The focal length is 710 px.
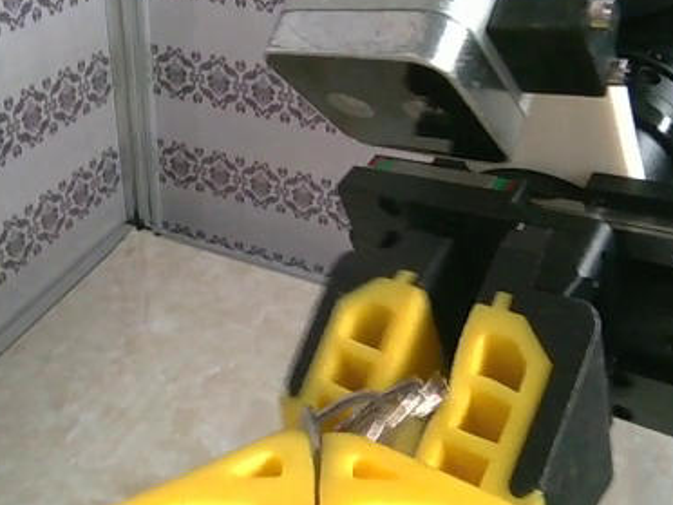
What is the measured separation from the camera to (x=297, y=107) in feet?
2.792

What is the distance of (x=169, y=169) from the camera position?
3.188 feet

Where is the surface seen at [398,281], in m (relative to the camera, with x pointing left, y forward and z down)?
(-0.015, 0.169, 0.007)

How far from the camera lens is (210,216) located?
3.255ft

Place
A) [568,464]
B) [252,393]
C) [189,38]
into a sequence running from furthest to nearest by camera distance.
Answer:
[189,38] → [252,393] → [568,464]

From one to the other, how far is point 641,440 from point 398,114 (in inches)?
27.31

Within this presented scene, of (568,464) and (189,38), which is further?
(189,38)

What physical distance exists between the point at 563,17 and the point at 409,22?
0.084 ft

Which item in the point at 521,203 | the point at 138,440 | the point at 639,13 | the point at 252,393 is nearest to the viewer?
the point at 521,203

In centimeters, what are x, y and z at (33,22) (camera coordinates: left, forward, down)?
(31.9, 72.2, -24.2)

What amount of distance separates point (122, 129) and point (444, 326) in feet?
2.732

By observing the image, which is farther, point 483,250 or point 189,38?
point 189,38

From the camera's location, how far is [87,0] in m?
0.793

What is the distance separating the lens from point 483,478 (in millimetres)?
139

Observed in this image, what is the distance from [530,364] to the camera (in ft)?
0.476

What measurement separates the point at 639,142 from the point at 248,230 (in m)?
0.821

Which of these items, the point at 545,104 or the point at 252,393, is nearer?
the point at 545,104

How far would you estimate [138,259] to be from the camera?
0.903m

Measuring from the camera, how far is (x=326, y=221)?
93.1 centimetres

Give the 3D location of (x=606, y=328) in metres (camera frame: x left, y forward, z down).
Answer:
(-0.062, 0.167, 0.017)

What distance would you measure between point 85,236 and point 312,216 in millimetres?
297

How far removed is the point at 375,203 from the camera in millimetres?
184

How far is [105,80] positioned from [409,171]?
30.51 inches
